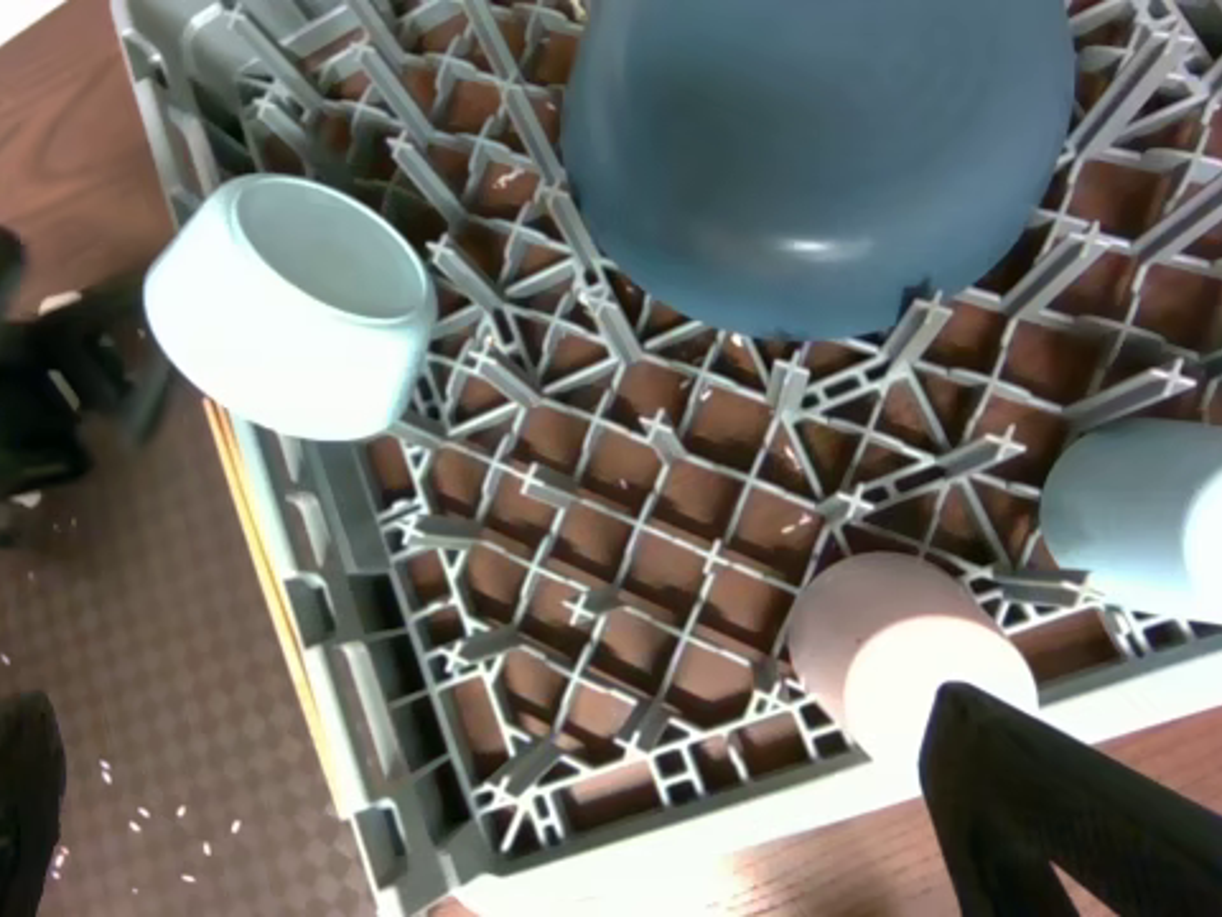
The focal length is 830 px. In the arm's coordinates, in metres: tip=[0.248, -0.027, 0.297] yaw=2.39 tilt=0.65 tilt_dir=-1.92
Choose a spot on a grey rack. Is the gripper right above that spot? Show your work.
Grey rack: pixel (551, 556)
Spot straight below the gripper: (688, 633)
Error right in the image ≈ -0.066 m
Error up in the image ≈ 0.034 m
Image right, in the arm's axes = (cos(yaw), sin(yaw)) = (cos(2.39), sin(2.39)) = (-0.731, 0.683)
Image up, in the arm's axes = (-sin(yaw), cos(yaw)) = (-0.683, -0.731)
Move = error right × image right + error up × image up = -0.066 × (-0.731, 0.683) + 0.034 × (-0.683, -0.731) = (0.025, -0.070) m
Target = tip + move = (0.248, -0.027) + (0.025, -0.070) = (0.273, -0.097) m
Distance to move = √(0.025² + (-0.070)²) = 0.074 m
Lined up (within 0.02 m)? 0.074 ≥ 0.02, so no
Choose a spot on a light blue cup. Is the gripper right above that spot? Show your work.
Light blue cup: pixel (1179, 500)
Spot straight below the gripper: (688, 633)
Error right in the image ≈ 0.155 m
Error up in the image ≈ 0.046 m
Image right, in the arm's axes = (cos(yaw), sin(yaw)) = (cos(2.39), sin(2.39)) = (-0.731, 0.683)
Image up, in the arm's axes = (-sin(yaw), cos(yaw)) = (-0.683, -0.731)
Move = error right × image right + error up × image up = 0.155 × (-0.731, 0.683) + 0.046 × (-0.683, -0.731) = (-0.145, 0.072) m
Target = tip + move = (0.248, -0.027) + (-0.145, 0.072) = (0.103, 0.045) m
Distance to move = √((-0.145)² + 0.072²) = 0.162 m
Lined up (within 0.02 m)? 0.162 ≥ 0.02, so no
